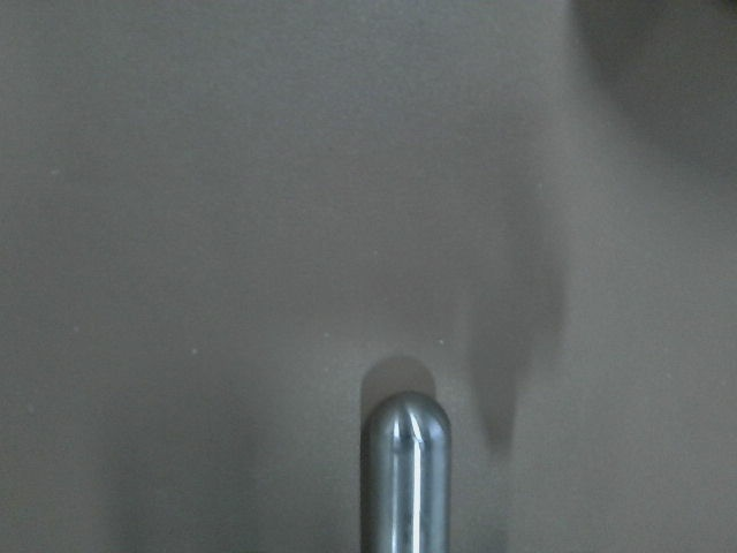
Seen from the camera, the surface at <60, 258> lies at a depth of 14.6 centimeters.
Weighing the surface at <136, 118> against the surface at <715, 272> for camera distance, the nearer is the surface at <136, 118>.
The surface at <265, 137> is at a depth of 14.5 centimeters.
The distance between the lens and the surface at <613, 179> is 15.7 centimeters.
